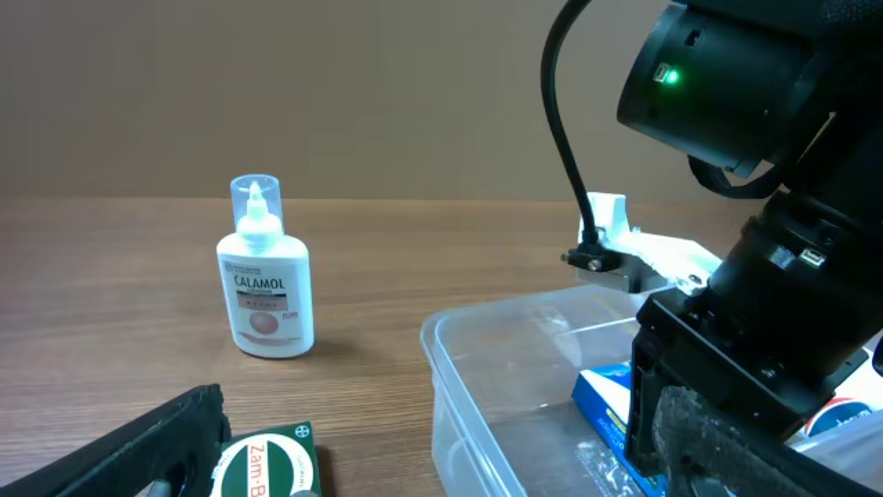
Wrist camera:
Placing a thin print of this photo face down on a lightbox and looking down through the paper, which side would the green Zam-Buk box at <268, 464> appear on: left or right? right
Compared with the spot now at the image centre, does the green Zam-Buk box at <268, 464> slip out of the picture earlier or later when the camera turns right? earlier
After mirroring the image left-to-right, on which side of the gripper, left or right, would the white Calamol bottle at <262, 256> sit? right
